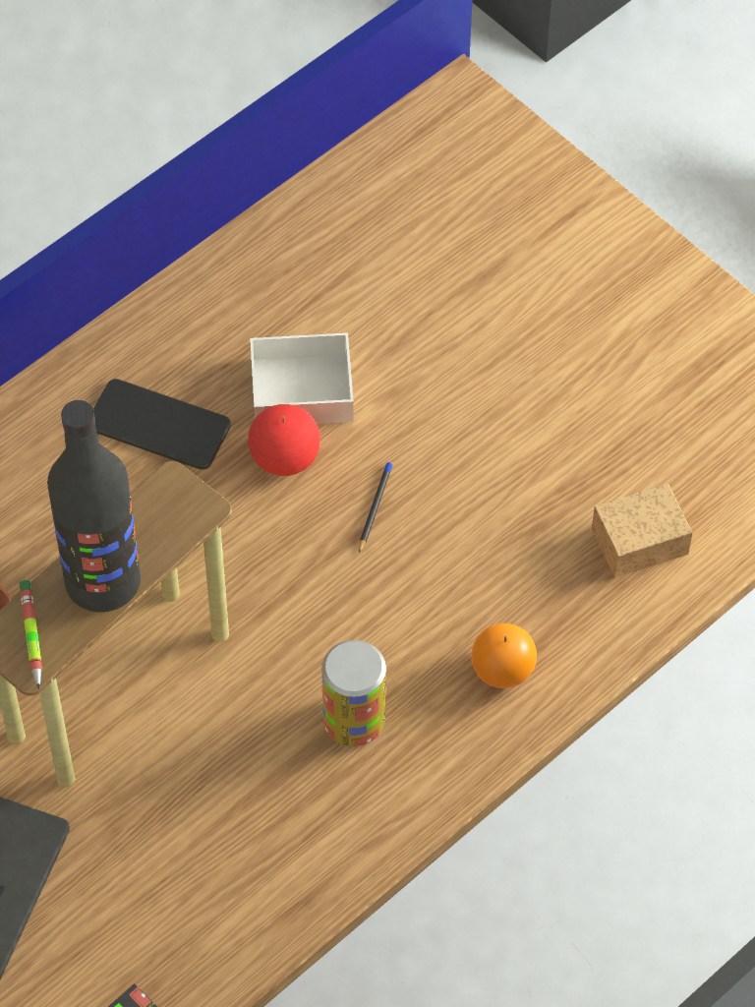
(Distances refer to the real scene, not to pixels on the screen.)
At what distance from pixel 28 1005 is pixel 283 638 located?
48.9cm

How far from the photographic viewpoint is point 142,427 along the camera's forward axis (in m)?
3.250

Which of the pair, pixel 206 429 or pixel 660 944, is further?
pixel 660 944

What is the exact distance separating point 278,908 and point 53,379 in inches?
27.70

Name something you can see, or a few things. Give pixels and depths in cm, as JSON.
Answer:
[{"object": "phone", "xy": [160, 424], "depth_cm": 325.2}, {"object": "can", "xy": [354, 692], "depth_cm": 294.9}]

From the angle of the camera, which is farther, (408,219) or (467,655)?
(408,219)

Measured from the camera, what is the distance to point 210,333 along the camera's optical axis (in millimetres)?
3327

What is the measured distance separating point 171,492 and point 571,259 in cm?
68.4

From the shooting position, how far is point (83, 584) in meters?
2.821

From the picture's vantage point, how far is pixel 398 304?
10.991 feet

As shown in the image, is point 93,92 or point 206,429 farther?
point 93,92

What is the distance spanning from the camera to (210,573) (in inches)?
117.81

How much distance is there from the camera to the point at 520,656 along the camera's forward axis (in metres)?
3.043

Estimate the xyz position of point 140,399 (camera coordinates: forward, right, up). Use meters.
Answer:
(3.269, -0.269, 0.117)

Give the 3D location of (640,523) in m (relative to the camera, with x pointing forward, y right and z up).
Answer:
(3.141, 0.286, -0.022)

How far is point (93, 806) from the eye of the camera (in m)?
3.014

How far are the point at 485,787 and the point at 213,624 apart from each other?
0.338 metres

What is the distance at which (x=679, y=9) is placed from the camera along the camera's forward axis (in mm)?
4624
